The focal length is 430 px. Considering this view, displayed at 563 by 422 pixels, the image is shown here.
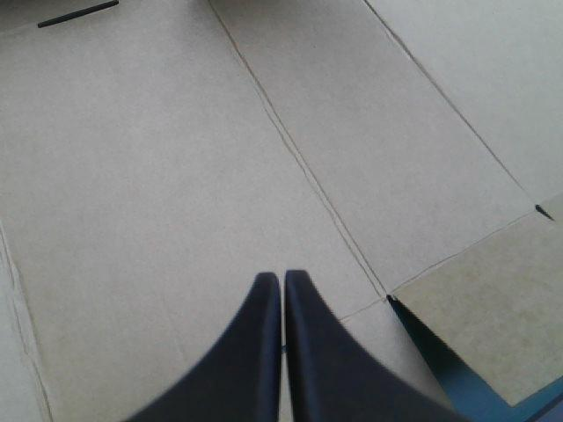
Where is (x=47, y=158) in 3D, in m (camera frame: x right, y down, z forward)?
(-0.138, -0.018, 0.263)

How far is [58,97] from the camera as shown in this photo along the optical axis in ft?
0.925

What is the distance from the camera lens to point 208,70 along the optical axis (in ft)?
0.973

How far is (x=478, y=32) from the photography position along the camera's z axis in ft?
1.053

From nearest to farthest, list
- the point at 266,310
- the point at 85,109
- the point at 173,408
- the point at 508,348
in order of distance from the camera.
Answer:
1. the point at 173,408
2. the point at 266,310
3. the point at 508,348
4. the point at 85,109

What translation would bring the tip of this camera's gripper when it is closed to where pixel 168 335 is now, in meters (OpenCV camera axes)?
(-0.057, 0.043, 0.103)

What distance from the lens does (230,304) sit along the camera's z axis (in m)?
0.235

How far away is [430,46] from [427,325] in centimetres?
19.6

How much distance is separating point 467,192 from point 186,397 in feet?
0.784

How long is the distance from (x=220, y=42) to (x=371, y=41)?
0.354 ft

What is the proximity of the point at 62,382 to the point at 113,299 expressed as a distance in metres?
0.044

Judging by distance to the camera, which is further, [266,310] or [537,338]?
[537,338]

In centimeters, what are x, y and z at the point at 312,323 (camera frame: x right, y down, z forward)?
(0.7, 2.7, 8.8)

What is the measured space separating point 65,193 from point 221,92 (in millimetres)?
114

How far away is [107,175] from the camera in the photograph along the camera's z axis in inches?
10.23

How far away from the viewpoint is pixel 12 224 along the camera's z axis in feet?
0.804

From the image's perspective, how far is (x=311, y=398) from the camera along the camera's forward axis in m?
0.062

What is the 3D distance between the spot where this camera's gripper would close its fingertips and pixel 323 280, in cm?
12.1

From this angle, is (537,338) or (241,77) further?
(241,77)

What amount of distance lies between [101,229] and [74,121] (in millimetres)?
77

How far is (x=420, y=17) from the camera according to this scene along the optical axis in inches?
12.82

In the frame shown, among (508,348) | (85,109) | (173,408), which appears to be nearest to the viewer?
(173,408)

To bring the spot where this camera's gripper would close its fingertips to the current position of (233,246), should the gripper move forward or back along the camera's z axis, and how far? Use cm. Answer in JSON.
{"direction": "forward", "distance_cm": 12.4}

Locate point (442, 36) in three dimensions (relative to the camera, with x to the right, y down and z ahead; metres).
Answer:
(0.120, -0.111, 0.318)

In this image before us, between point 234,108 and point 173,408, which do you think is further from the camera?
point 234,108

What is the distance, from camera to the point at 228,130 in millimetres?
277

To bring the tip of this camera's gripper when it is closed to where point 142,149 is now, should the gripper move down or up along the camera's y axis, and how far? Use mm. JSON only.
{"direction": "up", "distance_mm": 56}
